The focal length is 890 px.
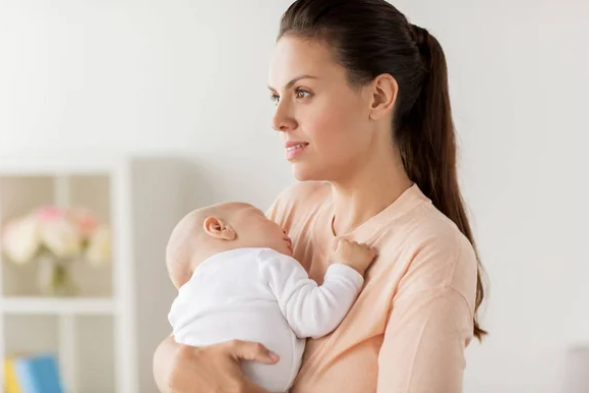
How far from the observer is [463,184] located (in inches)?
114

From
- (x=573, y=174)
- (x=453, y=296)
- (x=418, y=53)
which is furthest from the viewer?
(x=573, y=174)

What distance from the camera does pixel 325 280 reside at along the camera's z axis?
1453mm

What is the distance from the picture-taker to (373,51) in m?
1.47

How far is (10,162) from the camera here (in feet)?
10.3

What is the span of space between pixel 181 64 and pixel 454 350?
225cm

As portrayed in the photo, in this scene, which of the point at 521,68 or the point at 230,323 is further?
the point at 521,68

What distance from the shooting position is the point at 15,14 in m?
3.61

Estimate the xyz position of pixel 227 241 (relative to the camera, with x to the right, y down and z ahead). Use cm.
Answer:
(-12, 8, 162)

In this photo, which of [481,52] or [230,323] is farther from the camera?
[481,52]

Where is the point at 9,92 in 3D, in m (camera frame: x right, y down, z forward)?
(-1.18, -0.43, 3.66)

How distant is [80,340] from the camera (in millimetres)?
3214

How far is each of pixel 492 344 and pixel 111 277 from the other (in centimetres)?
133

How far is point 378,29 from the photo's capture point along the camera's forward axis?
147 cm

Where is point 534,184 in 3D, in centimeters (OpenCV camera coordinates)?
(76, -4, 283)

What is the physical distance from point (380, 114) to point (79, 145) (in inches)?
89.3

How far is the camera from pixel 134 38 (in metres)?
3.41

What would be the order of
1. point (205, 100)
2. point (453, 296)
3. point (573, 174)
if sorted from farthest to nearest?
point (205, 100) → point (573, 174) → point (453, 296)

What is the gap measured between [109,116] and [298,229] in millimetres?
1971

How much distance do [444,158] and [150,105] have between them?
6.57 ft

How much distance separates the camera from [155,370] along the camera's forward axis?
5.18 ft

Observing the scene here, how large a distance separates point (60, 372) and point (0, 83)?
1.24 m
